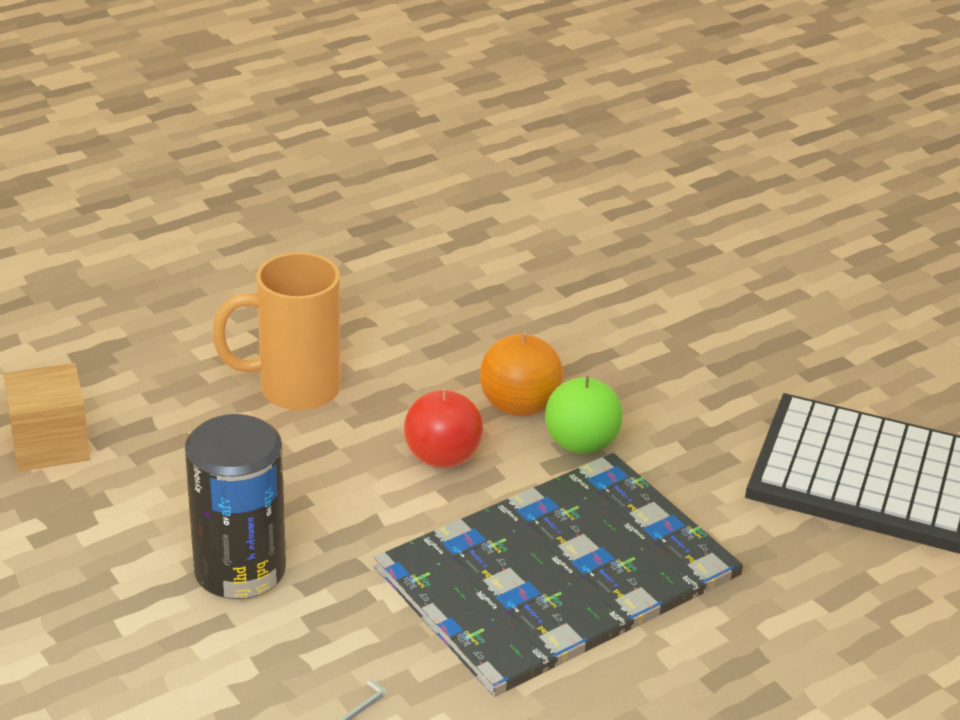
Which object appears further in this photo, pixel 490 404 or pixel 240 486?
pixel 490 404

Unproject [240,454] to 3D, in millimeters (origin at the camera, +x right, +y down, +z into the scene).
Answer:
(-162, 64, 1226)

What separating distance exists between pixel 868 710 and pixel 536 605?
0.238 m

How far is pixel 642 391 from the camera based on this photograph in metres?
1.504

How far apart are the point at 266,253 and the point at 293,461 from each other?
29.8 cm

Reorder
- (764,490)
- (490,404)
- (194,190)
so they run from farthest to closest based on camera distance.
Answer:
1. (194,190)
2. (490,404)
3. (764,490)

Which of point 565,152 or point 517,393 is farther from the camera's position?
point 565,152

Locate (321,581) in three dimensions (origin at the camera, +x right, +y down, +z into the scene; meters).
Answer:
(-0.114, 0.160, 1.306)

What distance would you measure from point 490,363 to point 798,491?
0.857 feet

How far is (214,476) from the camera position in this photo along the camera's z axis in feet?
3.992

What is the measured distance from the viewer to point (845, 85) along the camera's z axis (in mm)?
1960

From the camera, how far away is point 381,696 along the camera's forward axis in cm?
121.5

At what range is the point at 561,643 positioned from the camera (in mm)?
1251

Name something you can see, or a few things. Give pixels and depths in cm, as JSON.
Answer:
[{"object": "cube", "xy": [47, 416], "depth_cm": 136.8}, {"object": "hex key", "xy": [369, 701], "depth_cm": 120.8}]

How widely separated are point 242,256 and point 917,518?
2.128 ft

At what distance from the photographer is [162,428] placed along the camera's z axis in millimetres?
1439

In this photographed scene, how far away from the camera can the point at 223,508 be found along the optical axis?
4.042 ft

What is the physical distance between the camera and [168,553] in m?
1.323
